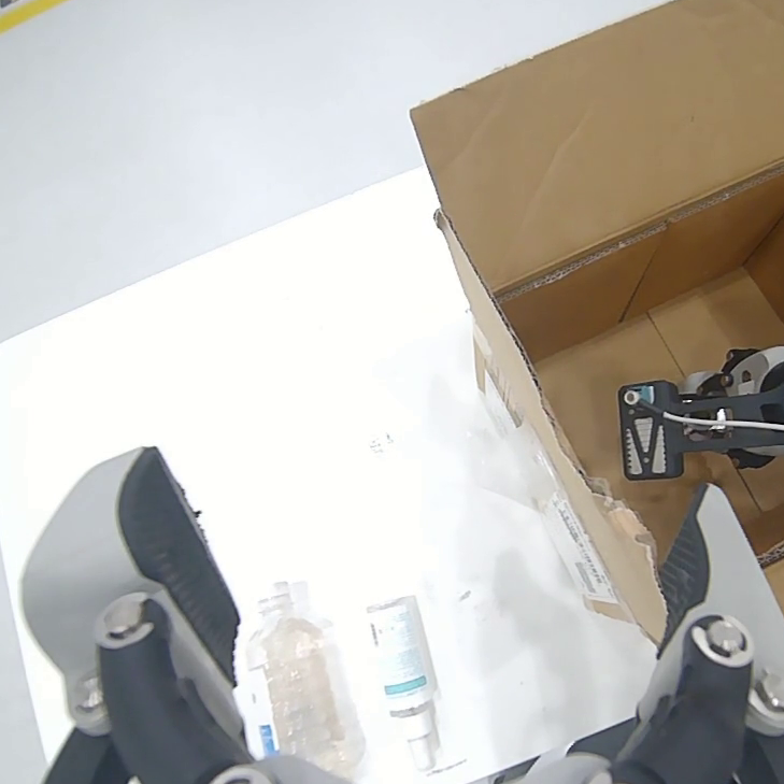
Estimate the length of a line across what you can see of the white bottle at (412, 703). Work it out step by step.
Actual size ≈ 14.4 cm
Endpoints: (390, 600), (427, 770)
Size in pixels = √((427 − 390)² + (770 − 600)²) = 174 px
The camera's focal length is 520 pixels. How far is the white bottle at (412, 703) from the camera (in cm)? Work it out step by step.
Distance from the camera = focal length × actual size ÷ size in pixels = 520 × 14.4 ÷ 174 = 43.0 cm
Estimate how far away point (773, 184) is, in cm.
36.7
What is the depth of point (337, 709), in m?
0.424
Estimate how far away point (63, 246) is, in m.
1.193
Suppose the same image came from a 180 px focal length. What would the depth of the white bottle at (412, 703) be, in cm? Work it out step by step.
Distance from the camera = focal length × actual size ÷ size in pixels = 180 × 14.4 ÷ 174 = 14.9 cm
